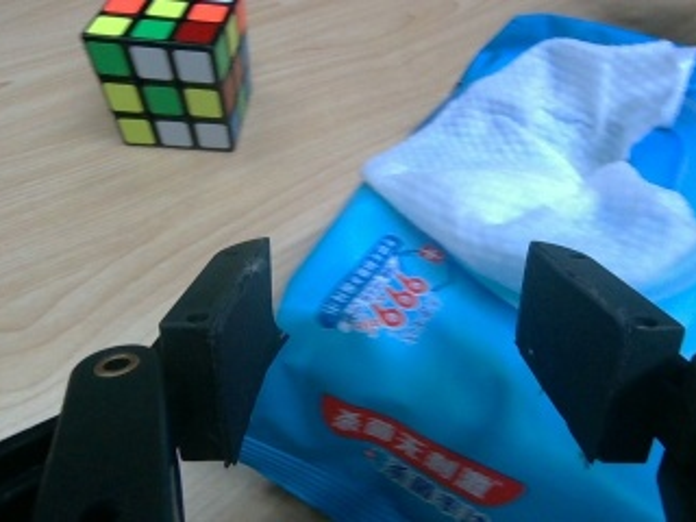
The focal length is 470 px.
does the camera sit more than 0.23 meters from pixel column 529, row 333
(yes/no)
no
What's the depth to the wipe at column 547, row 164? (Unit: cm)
15 centimeters
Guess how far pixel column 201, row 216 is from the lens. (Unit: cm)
21 centimeters
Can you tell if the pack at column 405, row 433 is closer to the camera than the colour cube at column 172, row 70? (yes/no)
yes
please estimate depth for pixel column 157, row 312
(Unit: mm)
185 millimeters
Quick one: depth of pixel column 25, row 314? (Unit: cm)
18 centimeters
